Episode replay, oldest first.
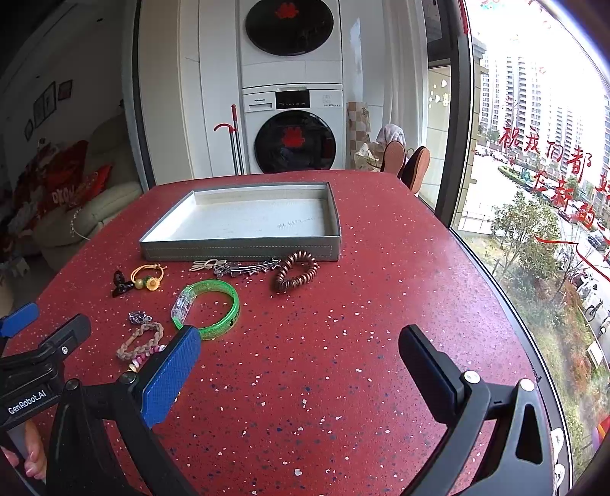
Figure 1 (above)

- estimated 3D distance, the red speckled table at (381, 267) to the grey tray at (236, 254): 19 centimetres.
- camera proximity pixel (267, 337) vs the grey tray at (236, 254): Pixel (267, 337).
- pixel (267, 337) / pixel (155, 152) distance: 131 centimetres.
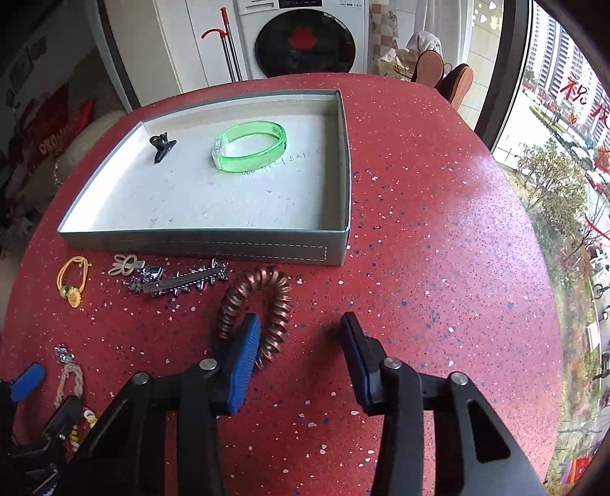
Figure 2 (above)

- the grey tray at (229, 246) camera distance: 14 centimetres.
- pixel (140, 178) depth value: 22 centimetres.
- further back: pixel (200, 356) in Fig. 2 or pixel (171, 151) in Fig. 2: Pixel (171, 151) in Fig. 2.
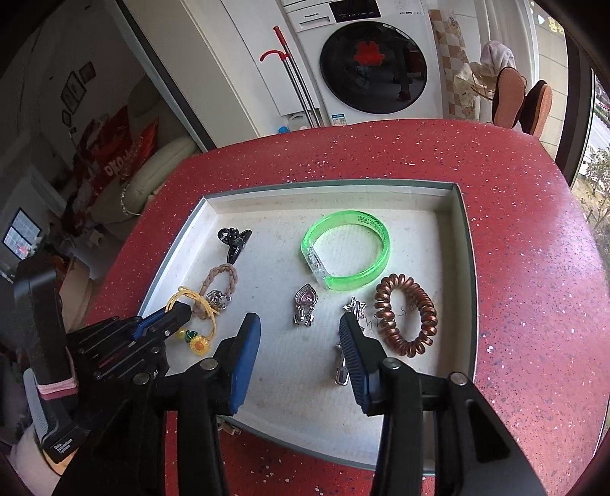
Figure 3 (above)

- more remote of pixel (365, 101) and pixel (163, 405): Pixel (365, 101).
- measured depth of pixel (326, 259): 20 centimetres.
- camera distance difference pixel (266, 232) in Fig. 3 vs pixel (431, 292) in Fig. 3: 9 centimetres.
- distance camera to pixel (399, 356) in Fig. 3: 14 centimetres.
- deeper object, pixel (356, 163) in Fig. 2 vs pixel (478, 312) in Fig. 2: Pixel (356, 163) in Fig. 2.
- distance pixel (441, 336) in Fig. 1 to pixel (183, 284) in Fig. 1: 30 centimetres.
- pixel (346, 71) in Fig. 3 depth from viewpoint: 81 centimetres.
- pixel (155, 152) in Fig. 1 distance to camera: 103 centimetres.
